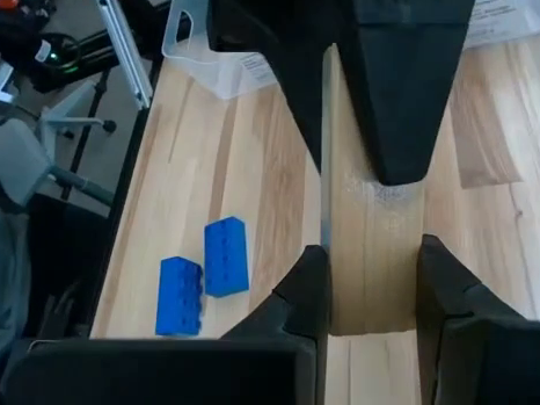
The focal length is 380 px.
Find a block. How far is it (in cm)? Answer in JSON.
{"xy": [226, 260], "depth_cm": 31.7}
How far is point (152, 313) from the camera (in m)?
0.35
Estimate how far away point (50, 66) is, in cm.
59.8
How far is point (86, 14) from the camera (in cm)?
63.6
